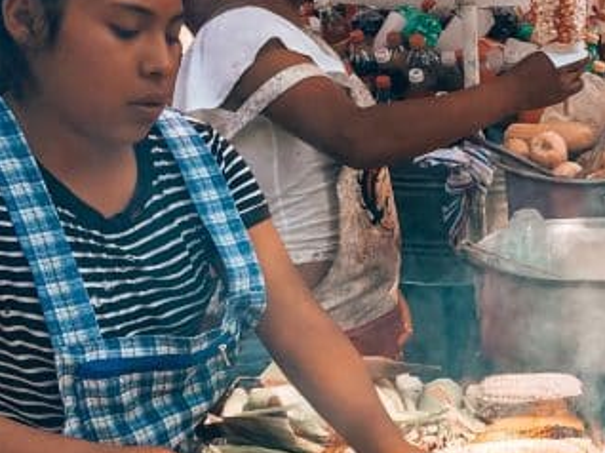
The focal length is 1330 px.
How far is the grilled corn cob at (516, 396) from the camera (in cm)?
339.5
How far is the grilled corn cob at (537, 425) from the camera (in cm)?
319.9
